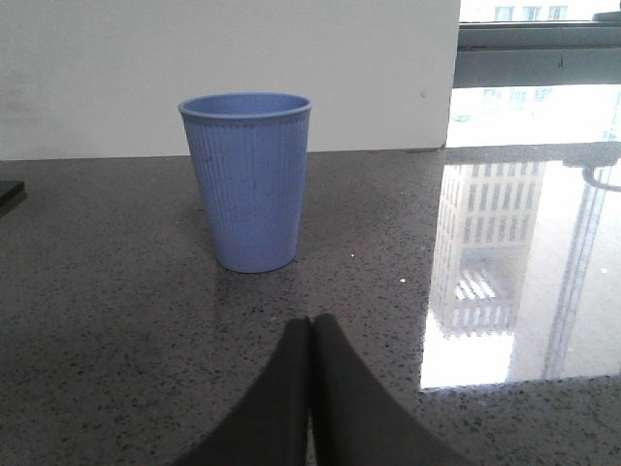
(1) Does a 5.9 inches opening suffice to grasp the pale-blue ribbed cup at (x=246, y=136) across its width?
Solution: yes
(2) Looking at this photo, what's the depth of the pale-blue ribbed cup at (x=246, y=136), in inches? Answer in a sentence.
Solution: The camera sees the pale-blue ribbed cup at (x=246, y=136) at a depth of 10.4 inches.
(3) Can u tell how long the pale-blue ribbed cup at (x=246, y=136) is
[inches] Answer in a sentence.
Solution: The longest side of the pale-blue ribbed cup at (x=246, y=136) is approximately 4.8 inches.
